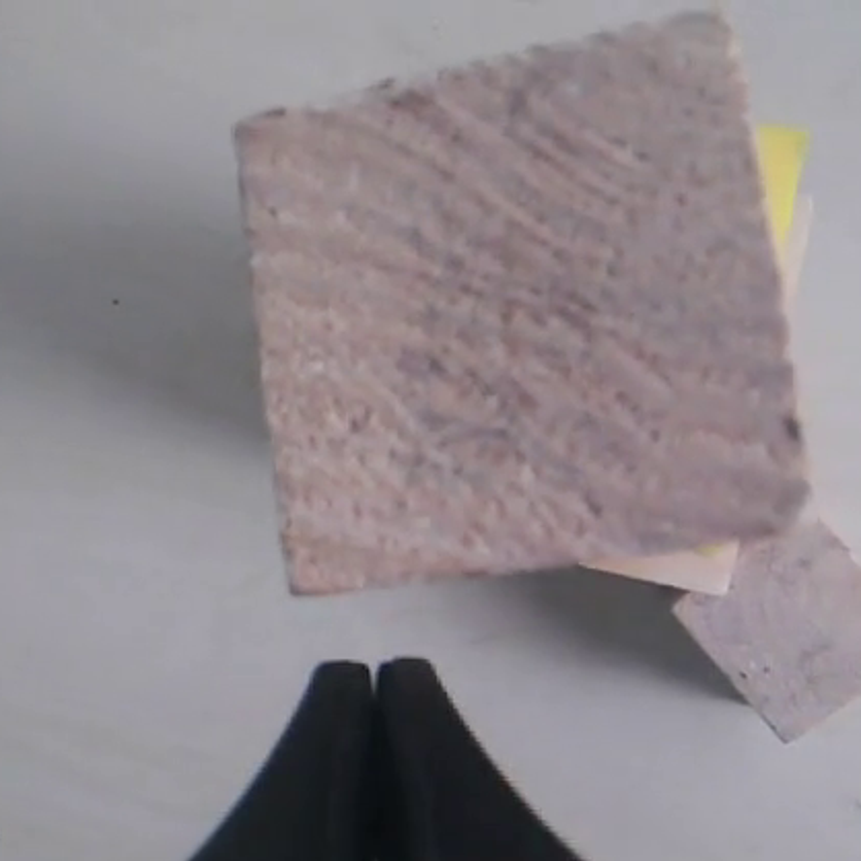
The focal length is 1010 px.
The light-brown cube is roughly 5.2 centimeters across.
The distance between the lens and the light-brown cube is 10.3 centimeters.
